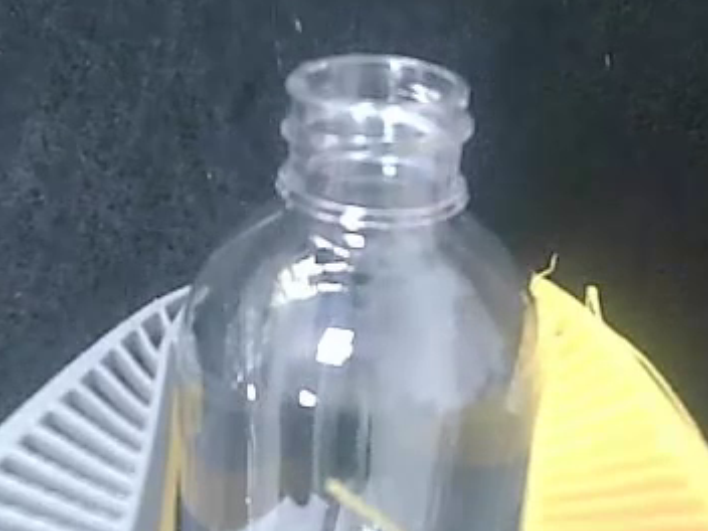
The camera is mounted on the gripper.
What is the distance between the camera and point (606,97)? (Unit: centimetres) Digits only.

15.3

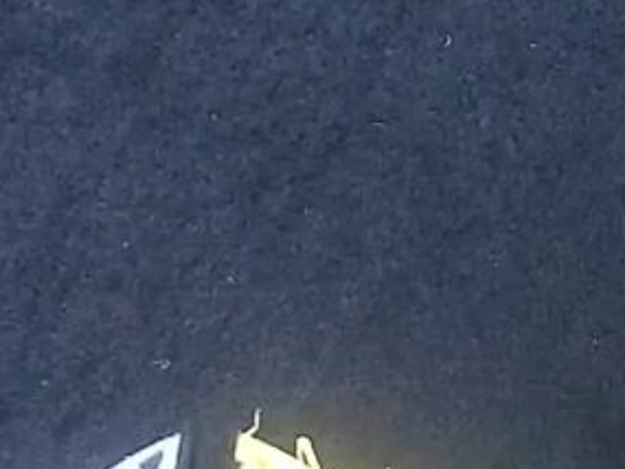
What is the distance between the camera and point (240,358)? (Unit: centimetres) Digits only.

16.9

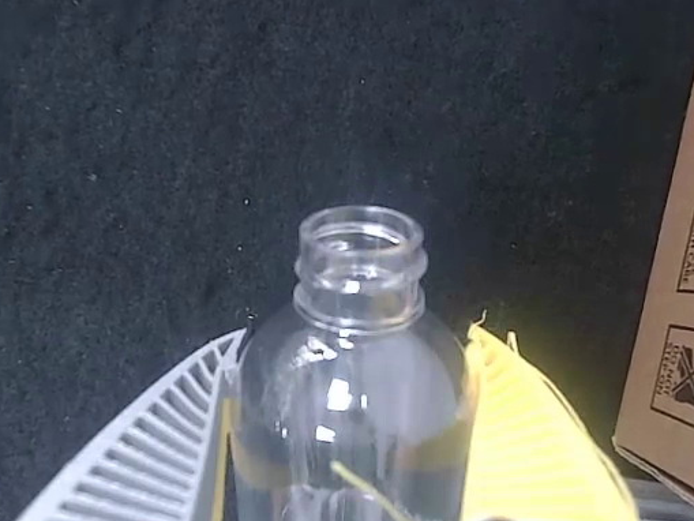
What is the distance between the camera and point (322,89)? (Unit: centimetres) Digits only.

17.6

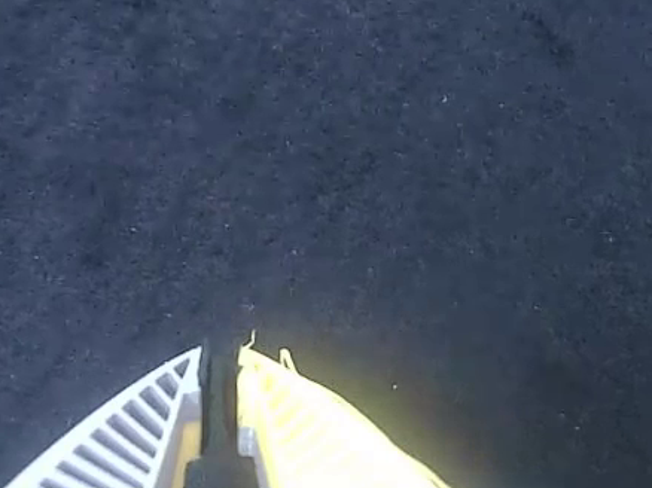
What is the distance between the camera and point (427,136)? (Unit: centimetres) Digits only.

19.9

